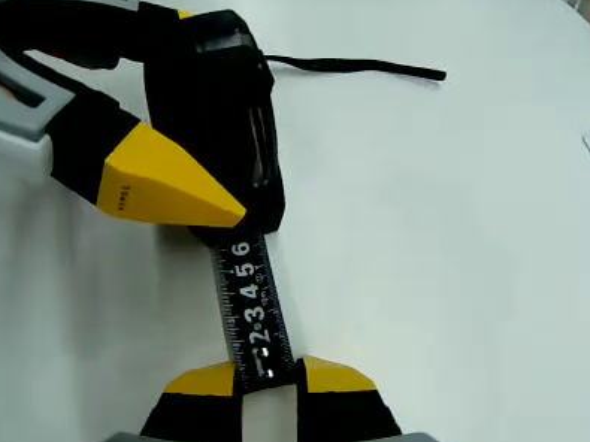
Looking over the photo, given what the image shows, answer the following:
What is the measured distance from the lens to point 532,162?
0.178 m

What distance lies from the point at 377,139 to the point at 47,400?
0.239 metres

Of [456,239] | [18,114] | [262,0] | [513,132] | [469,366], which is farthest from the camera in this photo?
[262,0]

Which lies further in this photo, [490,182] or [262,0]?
[262,0]

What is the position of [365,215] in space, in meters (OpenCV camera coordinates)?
(0.035, -0.003, 0.156)

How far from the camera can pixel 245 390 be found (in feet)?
0.334

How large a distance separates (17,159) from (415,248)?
0.546 ft

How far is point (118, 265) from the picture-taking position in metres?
0.141

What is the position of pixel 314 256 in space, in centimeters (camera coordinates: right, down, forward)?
(0.9, 1.6, 14.7)

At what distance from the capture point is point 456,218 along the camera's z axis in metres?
0.157

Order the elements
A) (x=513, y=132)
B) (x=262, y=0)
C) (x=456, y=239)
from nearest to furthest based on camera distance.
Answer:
(x=456, y=239) → (x=513, y=132) → (x=262, y=0)

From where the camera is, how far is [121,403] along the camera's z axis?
0.366 ft

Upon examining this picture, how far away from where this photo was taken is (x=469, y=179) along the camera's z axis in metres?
0.168

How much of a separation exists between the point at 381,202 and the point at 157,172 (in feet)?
0.372

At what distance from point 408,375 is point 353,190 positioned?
0.096 metres

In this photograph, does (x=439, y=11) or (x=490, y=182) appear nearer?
(x=490, y=182)

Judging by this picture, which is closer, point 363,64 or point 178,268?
point 178,268

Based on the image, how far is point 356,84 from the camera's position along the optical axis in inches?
7.87

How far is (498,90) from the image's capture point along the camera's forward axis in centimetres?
20.9

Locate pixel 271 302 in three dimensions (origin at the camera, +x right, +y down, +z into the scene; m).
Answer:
(-0.009, 0.031, 0.118)

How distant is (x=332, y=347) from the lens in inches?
5.07

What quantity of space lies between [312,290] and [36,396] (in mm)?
161

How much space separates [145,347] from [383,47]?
0.264m
